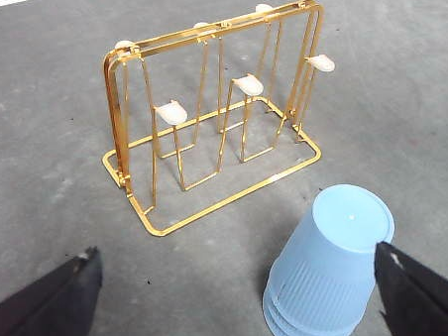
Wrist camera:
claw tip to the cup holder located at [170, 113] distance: 246 mm
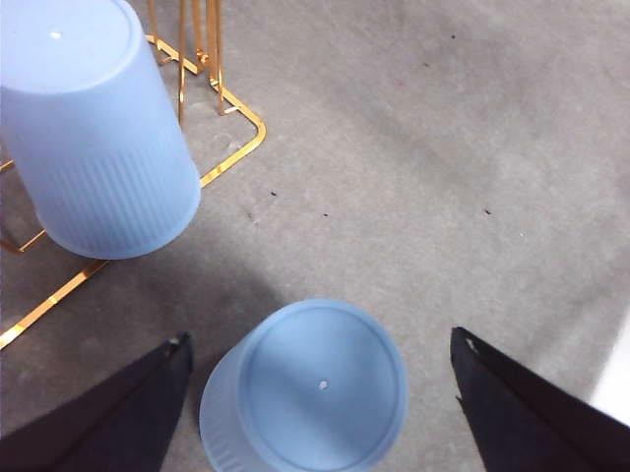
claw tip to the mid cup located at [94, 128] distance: 114 mm
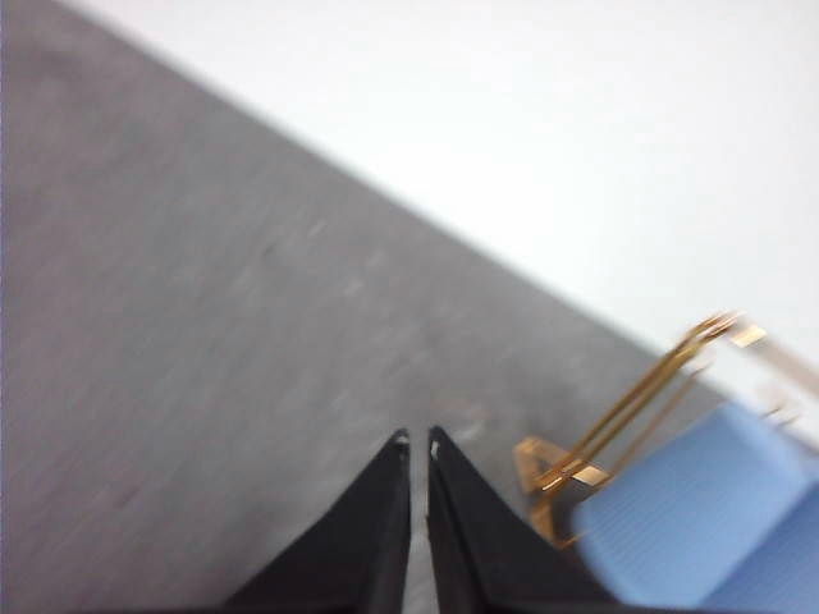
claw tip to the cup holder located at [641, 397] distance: 282 mm
